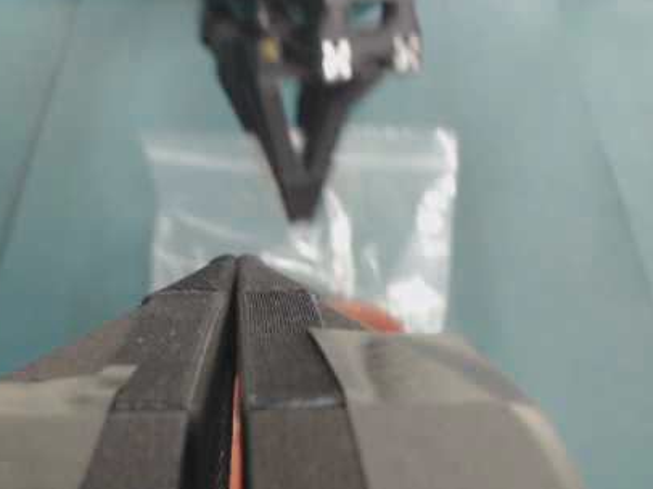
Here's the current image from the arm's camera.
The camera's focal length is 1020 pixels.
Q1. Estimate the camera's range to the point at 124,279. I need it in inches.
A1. 19 inches

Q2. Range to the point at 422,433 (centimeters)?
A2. 8 centimeters

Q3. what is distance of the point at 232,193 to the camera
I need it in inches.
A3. 21 inches

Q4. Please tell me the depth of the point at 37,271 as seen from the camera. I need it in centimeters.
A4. 48 centimeters

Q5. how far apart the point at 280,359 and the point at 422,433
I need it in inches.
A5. 1 inch

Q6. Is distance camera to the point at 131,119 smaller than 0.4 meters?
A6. No

